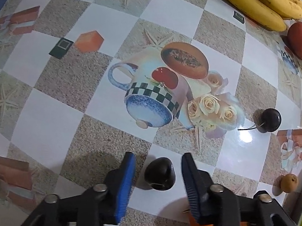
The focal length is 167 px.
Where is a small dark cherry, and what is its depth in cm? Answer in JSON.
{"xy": [160, 174], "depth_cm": 11.9}
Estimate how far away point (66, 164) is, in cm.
12.7
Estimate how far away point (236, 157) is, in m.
0.15
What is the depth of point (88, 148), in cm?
13.4
